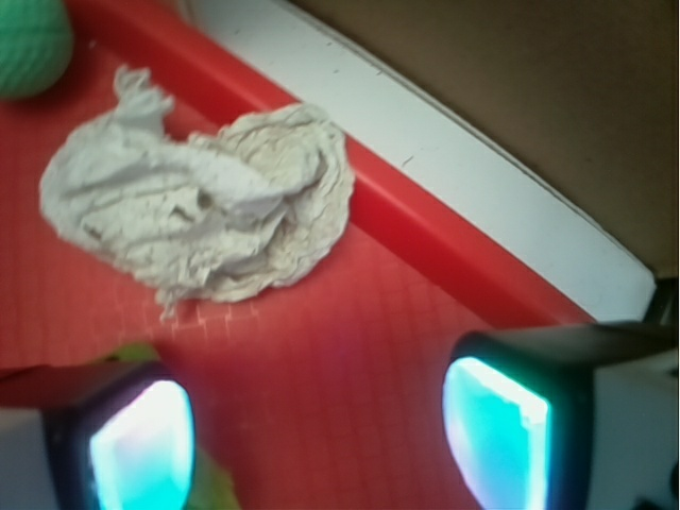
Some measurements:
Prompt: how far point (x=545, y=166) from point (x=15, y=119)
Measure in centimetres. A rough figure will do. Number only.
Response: 20

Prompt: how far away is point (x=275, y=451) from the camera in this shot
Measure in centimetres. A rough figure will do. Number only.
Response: 10

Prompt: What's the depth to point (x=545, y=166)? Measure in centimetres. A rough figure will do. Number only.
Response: 13

